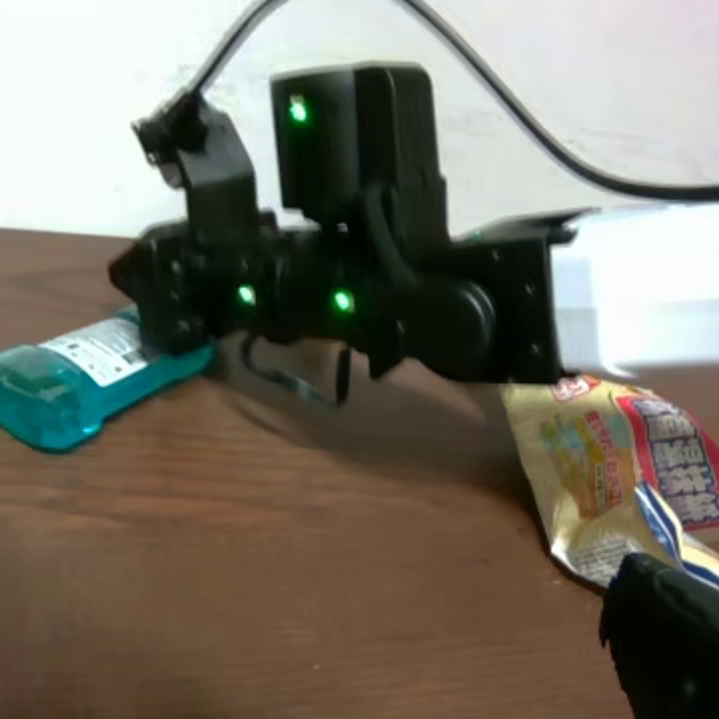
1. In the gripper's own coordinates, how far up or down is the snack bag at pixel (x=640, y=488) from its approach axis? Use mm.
It's 136 mm down.
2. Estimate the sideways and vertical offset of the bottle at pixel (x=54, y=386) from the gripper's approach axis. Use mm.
Shift 125 mm left and 89 mm down.
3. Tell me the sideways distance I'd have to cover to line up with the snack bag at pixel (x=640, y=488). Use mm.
182 mm right.
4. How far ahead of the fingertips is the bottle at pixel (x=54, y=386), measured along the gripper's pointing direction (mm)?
Looks like 228 mm.
